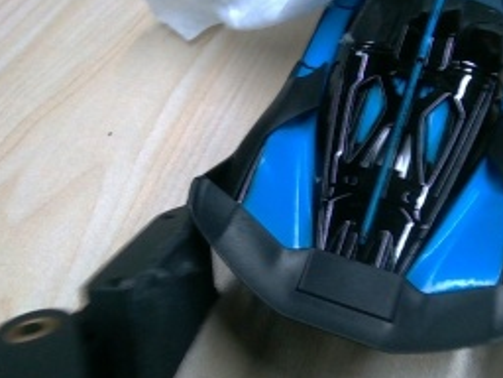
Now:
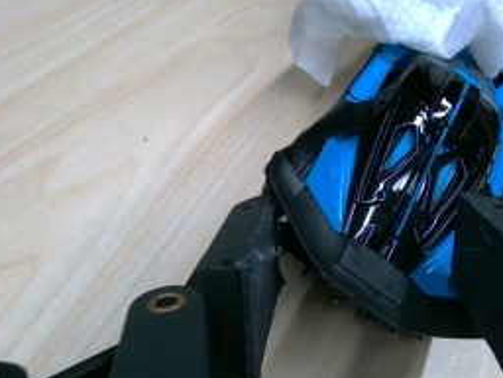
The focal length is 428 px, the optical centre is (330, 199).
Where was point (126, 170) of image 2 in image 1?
[93, 176]
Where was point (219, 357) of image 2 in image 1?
on the gripper
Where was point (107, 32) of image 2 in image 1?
[51, 12]
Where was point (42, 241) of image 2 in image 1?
[11, 279]
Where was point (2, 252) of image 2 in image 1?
out of view
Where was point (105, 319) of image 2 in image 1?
hidden
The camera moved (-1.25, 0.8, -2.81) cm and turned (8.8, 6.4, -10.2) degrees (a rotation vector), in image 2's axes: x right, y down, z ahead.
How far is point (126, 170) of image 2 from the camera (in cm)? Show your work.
Same point in image 1: (93, 176)
Lens distortion: small
Corrected for the turn = (93, 176) rotated by (-8.8, -6.4, 10.2) degrees = (30, 193)
Shift in x = 30 − 126 = -96 px
Pixels from centre = 30 − 330 = -300 px
Depth = (focal length × move right − pixels from centre × move ahead) / shift = (428 × (-1.25) − (-300) × (-2.81)) / (-96) = (-535 − 843) / (-96) = -1378 / (-96) = 14.4 cm
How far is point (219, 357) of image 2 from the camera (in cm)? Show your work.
Same point in image 1: it moves with the camera, so can't triangulate
Estimated depth ≈ 7.0 cm
